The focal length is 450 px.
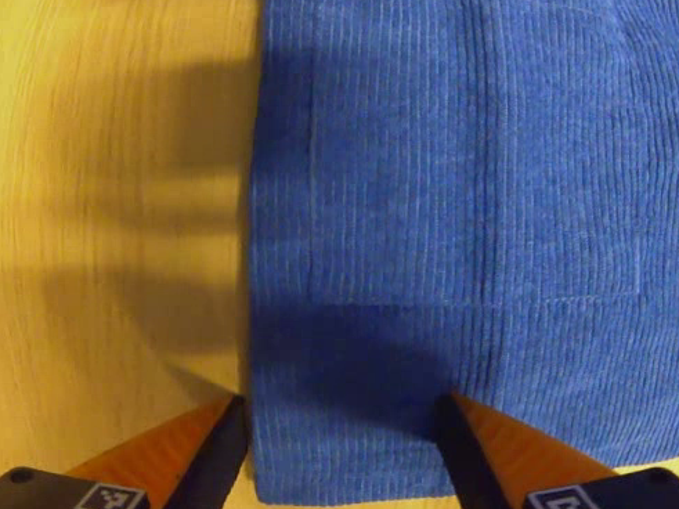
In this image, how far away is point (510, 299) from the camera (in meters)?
0.138

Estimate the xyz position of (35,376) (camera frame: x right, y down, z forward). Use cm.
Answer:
(-13.4, 6.1, 15.4)

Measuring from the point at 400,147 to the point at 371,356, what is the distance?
0.078m

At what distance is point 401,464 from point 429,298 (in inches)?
2.83

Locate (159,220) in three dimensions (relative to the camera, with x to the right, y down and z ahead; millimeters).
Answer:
(-63, -13, 146)

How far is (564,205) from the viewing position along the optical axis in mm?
135

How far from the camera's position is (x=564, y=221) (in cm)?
13.6

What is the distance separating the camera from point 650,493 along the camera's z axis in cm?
6.4

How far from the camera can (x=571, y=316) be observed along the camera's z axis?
138 mm

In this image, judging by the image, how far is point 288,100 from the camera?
5.41 inches

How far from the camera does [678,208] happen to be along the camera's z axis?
132mm

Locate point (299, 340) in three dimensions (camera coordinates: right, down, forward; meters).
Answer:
(-0.013, 0.032, 0.142)

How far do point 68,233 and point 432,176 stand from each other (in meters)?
0.136

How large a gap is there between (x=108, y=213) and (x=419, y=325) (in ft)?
0.392

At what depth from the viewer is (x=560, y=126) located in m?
0.133

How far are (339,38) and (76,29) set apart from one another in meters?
0.118

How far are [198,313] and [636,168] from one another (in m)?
0.169

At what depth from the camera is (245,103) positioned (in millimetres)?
141
